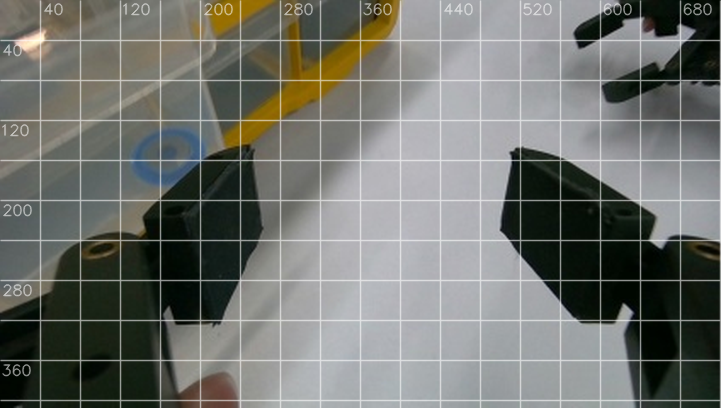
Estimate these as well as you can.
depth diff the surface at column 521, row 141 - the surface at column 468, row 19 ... -0.088 metres
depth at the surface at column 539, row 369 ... 0.240 metres
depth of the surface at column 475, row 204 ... 0.300 metres
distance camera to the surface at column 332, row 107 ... 0.340 metres
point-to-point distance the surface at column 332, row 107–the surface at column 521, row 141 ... 0.177 metres
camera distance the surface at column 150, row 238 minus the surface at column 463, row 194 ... -0.227 metres
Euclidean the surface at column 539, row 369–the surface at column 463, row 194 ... 0.137 metres
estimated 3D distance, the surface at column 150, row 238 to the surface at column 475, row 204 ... 0.262 metres
